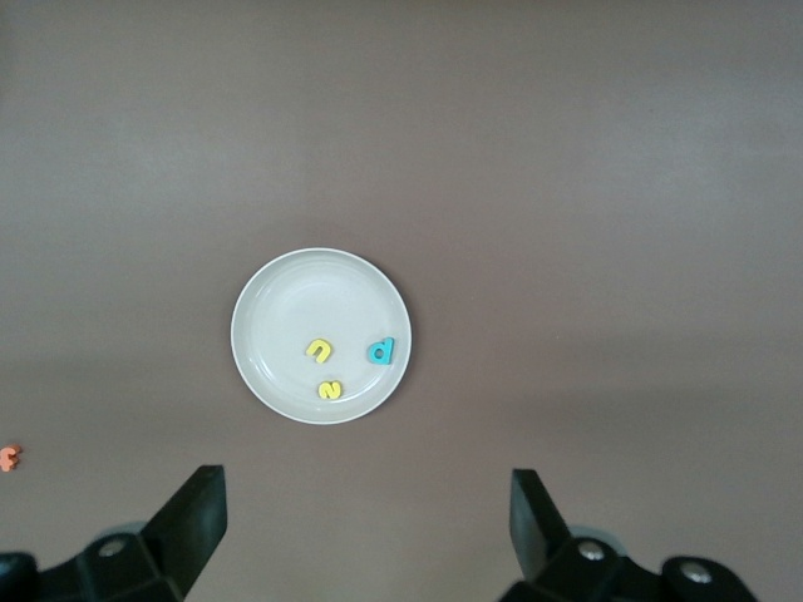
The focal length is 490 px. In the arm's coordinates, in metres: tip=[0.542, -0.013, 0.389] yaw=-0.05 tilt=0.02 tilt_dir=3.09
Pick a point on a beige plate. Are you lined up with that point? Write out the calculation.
Beige plate: pixel (300, 301)
Going straight down, the gripper lands at: (399, 318)
Offset right in the picture ≈ -0.111 m
Offset up in the picture ≈ 0.018 m
Picture right, in the arm's axes = (cos(yaw), sin(yaw)) = (cos(-0.05), sin(-0.05)) = (0.999, -0.050)
Picture up, in the arm's axes = (-sin(yaw), cos(yaw)) = (0.050, 0.999)
Move = offset right × picture right + offset up × picture up = -0.111 × (0.999, -0.050) + 0.018 × (0.050, 0.999) = (-0.110, 0.024) m
New position = tip + move = (0.542, -0.013) + (-0.110, 0.024) = (0.432, 0.011) m
Distance to move = √((-0.110)² + 0.024²) = 0.113 m
Lined up (within 0.02 m)? 0.113 ≥ 0.02, so no
